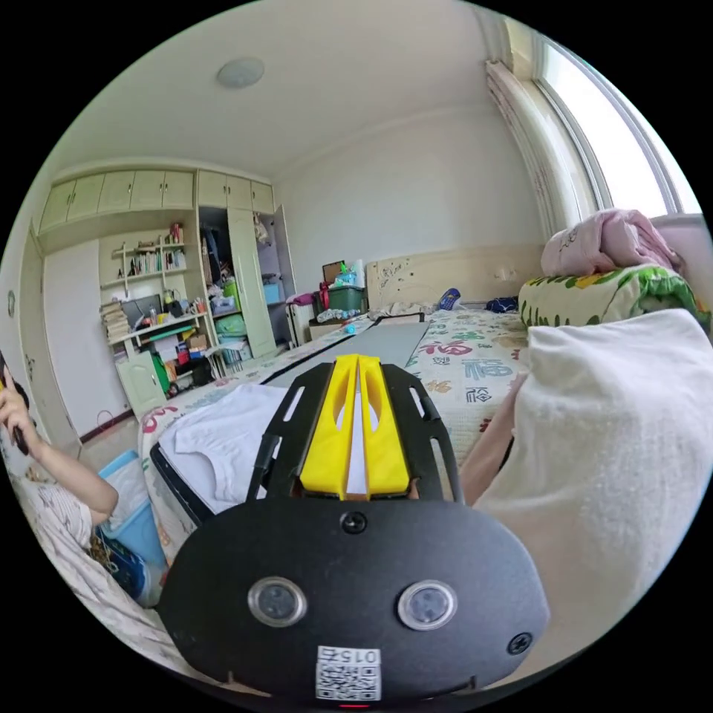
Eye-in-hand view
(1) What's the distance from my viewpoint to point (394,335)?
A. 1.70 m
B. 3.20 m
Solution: A
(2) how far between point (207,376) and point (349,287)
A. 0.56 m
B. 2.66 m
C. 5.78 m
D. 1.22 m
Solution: B
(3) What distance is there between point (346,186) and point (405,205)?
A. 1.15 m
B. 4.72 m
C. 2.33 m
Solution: A
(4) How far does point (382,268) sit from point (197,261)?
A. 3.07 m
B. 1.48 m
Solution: A
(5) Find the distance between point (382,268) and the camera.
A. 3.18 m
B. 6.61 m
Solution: A
